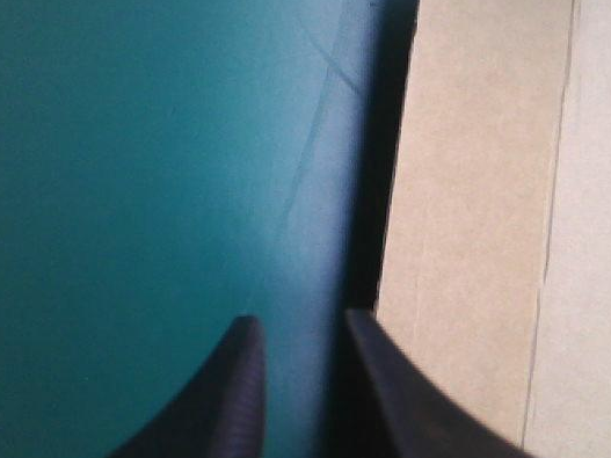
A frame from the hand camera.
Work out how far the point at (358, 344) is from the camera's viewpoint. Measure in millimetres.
~100 millimetres

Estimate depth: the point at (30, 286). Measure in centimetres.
~25.0 centimetres

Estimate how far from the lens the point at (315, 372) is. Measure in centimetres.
~26.4 centimetres

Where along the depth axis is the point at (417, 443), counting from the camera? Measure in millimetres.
~73 millimetres

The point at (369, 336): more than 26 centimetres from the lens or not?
no

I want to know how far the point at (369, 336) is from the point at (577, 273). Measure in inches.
~8.3 inches

